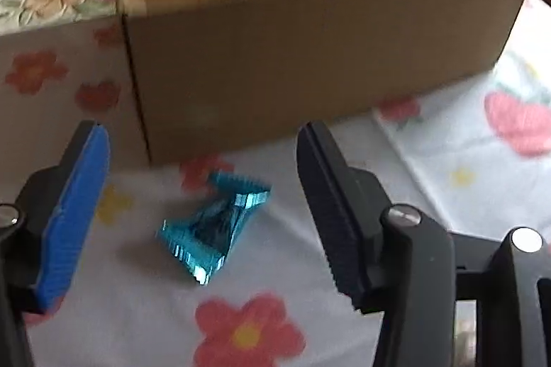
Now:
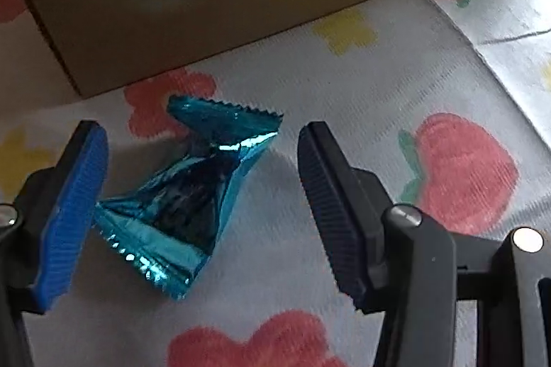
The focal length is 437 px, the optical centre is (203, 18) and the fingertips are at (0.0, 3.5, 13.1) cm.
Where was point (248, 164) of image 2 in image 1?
[249, 213]
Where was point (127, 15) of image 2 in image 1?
[191, 123]
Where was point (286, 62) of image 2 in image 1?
[277, 157]
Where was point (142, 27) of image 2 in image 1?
[197, 130]
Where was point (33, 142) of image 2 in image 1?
[118, 191]
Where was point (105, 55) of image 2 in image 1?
[173, 143]
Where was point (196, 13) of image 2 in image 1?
[228, 125]
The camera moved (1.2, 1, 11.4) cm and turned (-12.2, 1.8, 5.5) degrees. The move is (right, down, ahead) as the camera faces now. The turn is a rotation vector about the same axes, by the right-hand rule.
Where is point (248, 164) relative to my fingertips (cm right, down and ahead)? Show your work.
Same point in image 1: (249, 213)
Lens distortion: too large to triangulate
Depth ≈ 13.3 cm
Right of the camera ≈ 1.4 cm
Down from the camera ≈ 4.6 cm
Offset = (right, down, depth) - fingertips = (1.4, 4.6, 13.3) - (0.0, 3.5, 13.1) = (1.4, 1.1, 0.2) cm
Between the fingers? maybe
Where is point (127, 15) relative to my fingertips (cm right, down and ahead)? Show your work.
Same point in image 1: (191, 123)
Lens distortion: small
Corrected for the turn = (191, 123) rotated by (12.2, -1.8, -5.5) degrees = (183, 29)
Parallax in x = 183 - 127 = 56 px
Pixels from centre = 183 - 203 = -20 px
Depth = (focal length × move right - pixels from centre × move ahead) / parallax = (437 × 1.2 - (-20) × 11.4) / 56 = (524.4 - (-228)) / 56 = 752.4 / 56 = 13.4 cm
Right of the camera = (x - centre x) × depth / focal length = (127 - 203) × 13.4 / 437 = -2.3 cm
Down from the camera = (y - centre y) × depth / focal length = (15 - 18) × 13.4 / 437 = -0.1 cm
Offset = (right, down, depth) - fingertips = (-2.3, -0.1, 13.4) - (0.0, 3.5, 13.1) = (-2.3, -3.6, 0.3) cm
Between the fingers? no
